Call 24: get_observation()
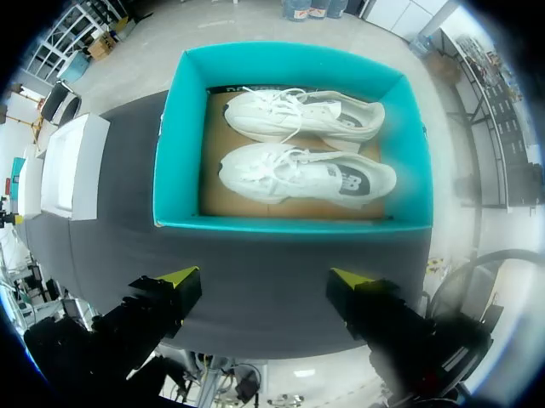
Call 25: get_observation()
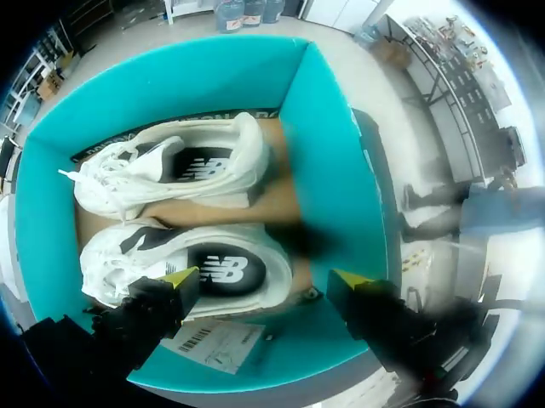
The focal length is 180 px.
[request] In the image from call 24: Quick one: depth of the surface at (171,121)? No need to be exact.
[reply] 8 inches.
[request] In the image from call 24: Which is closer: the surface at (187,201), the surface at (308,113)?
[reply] The surface at (308,113).
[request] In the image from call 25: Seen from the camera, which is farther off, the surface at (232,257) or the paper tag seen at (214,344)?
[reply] The surface at (232,257).
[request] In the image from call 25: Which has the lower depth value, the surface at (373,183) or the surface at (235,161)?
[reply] The surface at (373,183).
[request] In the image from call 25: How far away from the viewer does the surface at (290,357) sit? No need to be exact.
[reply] 4 inches.
